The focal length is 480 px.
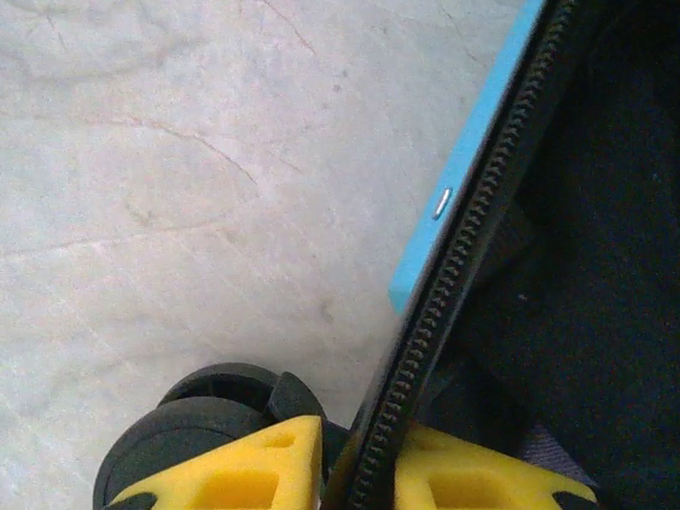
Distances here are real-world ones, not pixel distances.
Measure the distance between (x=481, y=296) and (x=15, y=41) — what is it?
0.19 m

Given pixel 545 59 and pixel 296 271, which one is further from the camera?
pixel 296 271

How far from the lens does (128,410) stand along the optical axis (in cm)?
16.8

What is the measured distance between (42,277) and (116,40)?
9.0 cm

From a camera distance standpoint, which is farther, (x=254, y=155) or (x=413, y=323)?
(x=254, y=155)

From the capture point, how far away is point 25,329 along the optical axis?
0.17 m

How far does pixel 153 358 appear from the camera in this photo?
0.556 feet

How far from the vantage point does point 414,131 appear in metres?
0.18

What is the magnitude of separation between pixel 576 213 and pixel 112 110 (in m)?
0.17

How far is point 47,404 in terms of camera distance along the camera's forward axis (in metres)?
0.17

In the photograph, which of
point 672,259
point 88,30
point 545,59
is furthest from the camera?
point 88,30

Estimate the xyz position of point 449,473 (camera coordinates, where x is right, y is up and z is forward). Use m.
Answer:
(0.016, -0.032, 0.069)

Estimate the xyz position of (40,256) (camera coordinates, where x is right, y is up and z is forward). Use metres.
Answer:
(-0.107, -0.001, 0.170)

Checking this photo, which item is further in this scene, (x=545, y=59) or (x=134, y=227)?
(x=134, y=227)

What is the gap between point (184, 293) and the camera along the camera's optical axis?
17.2 centimetres

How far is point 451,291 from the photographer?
0.07 metres

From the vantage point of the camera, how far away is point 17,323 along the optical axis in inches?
6.60

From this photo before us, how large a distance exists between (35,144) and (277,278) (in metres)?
0.10

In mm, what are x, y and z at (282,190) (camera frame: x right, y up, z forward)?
(-21, 24, 177)

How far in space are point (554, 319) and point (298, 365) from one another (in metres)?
0.09

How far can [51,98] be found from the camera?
17.4cm

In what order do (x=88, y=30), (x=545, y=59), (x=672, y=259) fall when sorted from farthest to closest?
(x=88, y=30)
(x=672, y=259)
(x=545, y=59)
